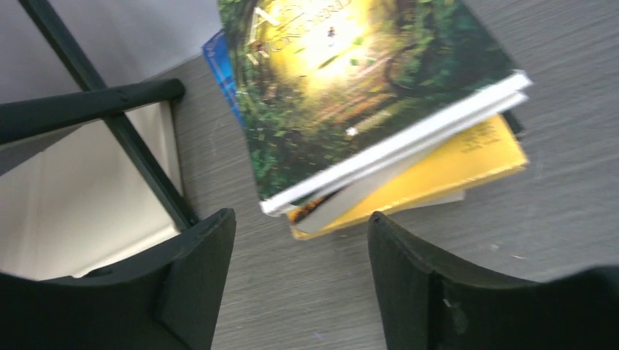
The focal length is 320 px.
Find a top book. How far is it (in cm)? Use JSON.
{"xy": [366, 74], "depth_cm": 18.3}
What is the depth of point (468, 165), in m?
0.19
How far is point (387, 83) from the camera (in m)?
0.17
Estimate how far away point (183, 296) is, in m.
0.09
